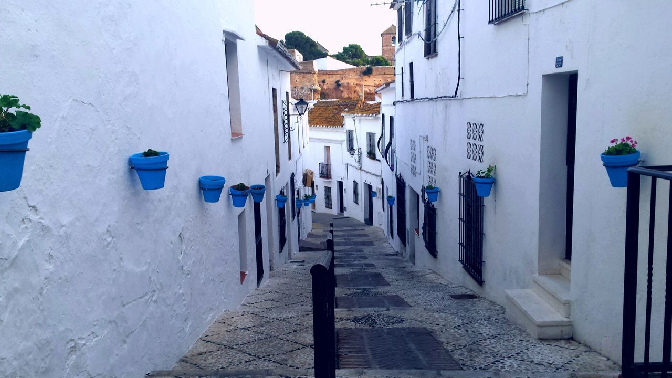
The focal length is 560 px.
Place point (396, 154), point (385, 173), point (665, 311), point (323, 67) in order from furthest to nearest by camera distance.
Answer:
point (323, 67), point (385, 173), point (396, 154), point (665, 311)

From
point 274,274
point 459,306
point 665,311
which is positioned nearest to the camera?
point 665,311

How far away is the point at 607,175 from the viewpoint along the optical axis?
4137 millimetres

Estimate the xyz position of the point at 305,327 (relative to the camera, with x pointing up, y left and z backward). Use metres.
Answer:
(-1.37, 0.30, -5.51)

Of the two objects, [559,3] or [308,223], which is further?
[308,223]

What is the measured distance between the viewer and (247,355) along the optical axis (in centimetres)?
462

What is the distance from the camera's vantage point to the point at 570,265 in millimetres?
5160

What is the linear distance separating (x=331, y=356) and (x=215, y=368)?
5.73 feet

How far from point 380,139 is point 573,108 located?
48.6 ft

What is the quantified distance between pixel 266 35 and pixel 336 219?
1839cm

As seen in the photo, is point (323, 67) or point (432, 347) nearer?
point (432, 347)

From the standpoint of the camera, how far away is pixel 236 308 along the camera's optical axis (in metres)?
7.09

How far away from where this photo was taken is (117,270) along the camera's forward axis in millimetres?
3566

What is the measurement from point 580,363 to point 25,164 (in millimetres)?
3847

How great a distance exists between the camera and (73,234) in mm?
2996

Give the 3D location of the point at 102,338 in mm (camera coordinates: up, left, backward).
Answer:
(-886, 1383, -3314)

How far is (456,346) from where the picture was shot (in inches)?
186

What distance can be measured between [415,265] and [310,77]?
28.8 meters

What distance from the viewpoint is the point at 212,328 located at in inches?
227

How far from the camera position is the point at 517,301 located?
17.4ft

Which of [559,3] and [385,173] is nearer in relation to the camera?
[559,3]

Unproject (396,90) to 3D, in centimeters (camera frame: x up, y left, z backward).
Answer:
(272, -168, -1549)

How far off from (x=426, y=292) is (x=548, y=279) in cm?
291
